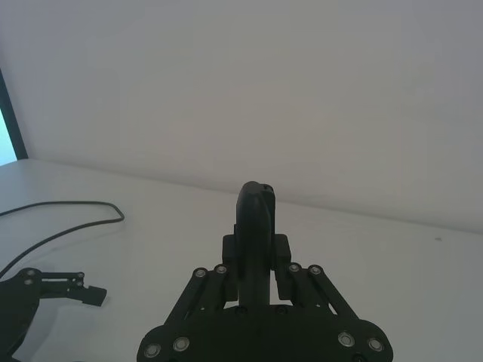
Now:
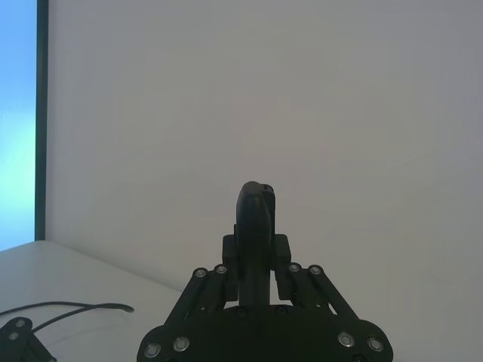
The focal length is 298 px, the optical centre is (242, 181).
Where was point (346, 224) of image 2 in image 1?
[353, 69]
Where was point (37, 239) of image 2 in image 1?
[19, 158]
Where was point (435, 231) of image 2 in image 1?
[462, 54]
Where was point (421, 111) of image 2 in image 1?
out of view
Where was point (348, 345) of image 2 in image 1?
on the gripper
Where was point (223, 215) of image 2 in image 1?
[209, 89]
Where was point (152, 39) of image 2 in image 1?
out of view
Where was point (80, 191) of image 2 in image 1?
[48, 96]
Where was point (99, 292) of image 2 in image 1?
[92, 193]
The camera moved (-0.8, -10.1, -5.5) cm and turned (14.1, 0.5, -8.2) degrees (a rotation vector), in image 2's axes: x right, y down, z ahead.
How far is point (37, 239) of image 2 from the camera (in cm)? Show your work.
Same point in image 1: (19, 158)
Lens distortion: small
With the camera's turn undone = (19, 158) rotated by (-14.1, -0.5, 8.2) degrees = (16, 199)
Shift in y = 199 − 239 = -40 px
Pixels from centre = 199 − 181 = 18 px
Depth = (focal length × move down − pixels from centre × move ahead) / shift = (298 × (-10.1) − 18 × (-5.5)) / (-40) = (-3009.8 − (-99)) / (-40) = -2910.8 / (-40) = 72.8 cm
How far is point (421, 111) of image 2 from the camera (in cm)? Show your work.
Same point in image 1: out of view, so can't triangulate
Depth by eye ≈ 43.5 cm
